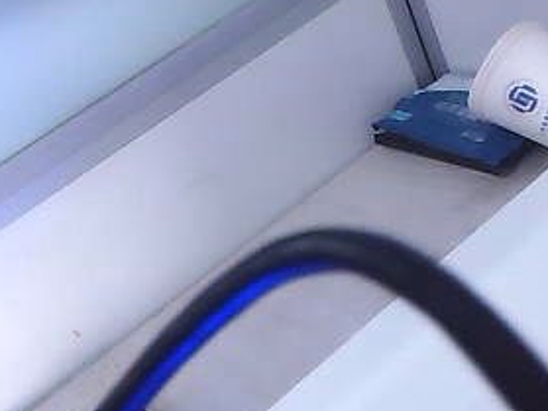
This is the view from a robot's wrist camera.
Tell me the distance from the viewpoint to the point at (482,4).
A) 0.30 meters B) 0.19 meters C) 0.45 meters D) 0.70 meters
D
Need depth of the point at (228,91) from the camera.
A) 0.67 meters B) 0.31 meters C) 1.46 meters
A
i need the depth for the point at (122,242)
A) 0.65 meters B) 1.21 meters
A
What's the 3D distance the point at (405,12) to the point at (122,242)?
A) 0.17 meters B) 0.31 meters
B
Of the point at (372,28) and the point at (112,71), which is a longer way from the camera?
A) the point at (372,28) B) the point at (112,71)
A
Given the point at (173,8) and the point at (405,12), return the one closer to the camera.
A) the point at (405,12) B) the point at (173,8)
B
